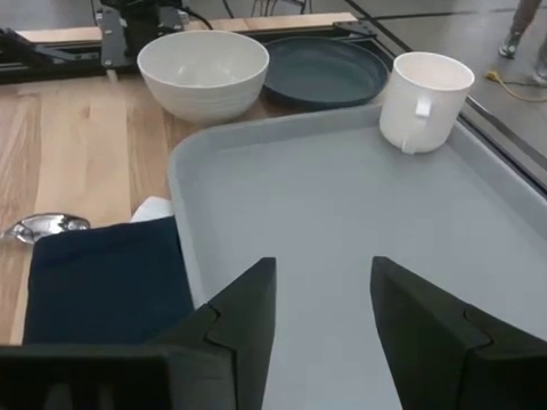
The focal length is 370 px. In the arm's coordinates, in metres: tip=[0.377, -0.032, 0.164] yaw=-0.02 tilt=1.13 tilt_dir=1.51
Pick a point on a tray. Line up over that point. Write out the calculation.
Tray: pixel (378, 216)
Going straight down, the gripper lands: below the picture
Offset right in the picture ≈ 0.093 m
Offset up in the picture ≈ 0.192 m
Picture right, in the arm's axes = (cos(yaw), sin(yaw)) = (cos(-0.02), sin(-0.02)) = (1.000, -0.020)
Picture up, in the arm's axes = (-sin(yaw), cos(yaw)) = (0.020, 1.000)
Move = offset right * picture right + offset up * picture up = 0.093 * (1.000, -0.020) + 0.192 * (0.020, 1.000) = (0.097, 0.190) m
Goal = tip + move = (0.377, -0.032) + (0.097, 0.190) = (0.474, 0.158) m
Length of the move = sqrt(0.097^2 + 0.190^2) = 0.213 m
Lined up already (within 0.02 m)? 0.213 >= 0.02, so no
